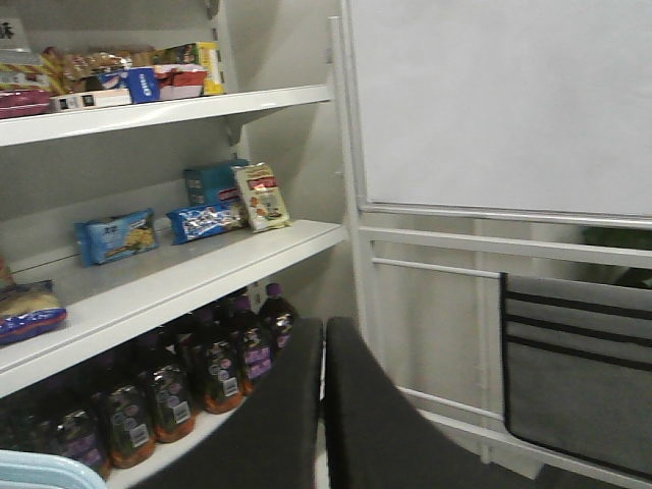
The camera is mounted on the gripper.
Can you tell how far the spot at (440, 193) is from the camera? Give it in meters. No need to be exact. 0.81
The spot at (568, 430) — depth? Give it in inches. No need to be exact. 31
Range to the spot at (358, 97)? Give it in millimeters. 837
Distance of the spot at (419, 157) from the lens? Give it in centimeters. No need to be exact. 81
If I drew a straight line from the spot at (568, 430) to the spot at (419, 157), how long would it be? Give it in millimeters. 488
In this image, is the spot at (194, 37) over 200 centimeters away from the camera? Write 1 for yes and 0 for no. 0
